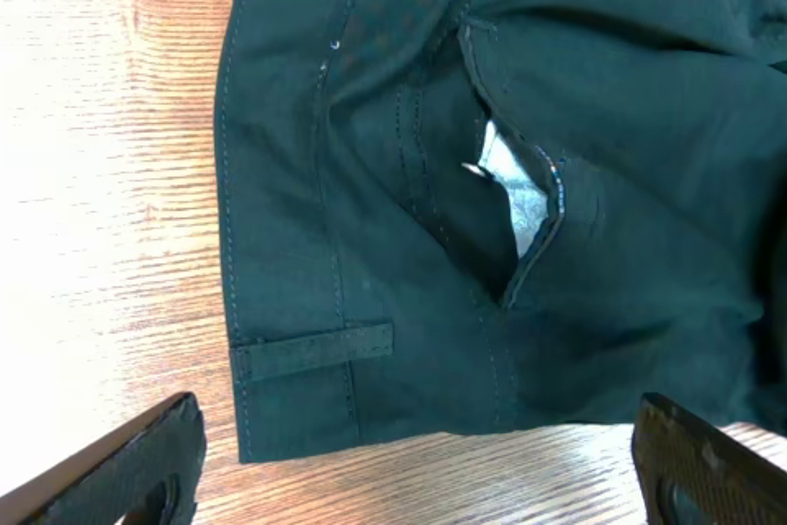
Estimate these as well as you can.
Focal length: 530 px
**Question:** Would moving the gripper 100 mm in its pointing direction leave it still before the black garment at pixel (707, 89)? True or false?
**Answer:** true

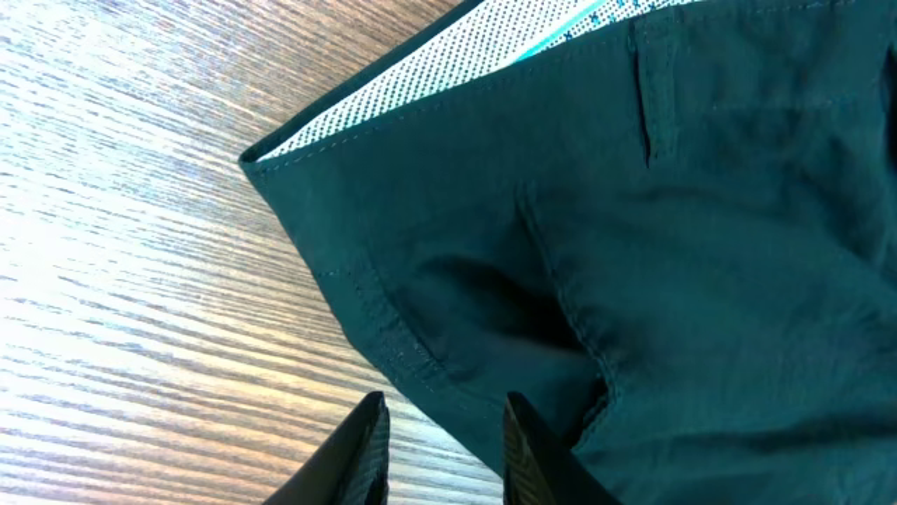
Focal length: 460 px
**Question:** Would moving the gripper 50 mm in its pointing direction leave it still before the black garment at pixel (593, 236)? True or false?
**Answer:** true

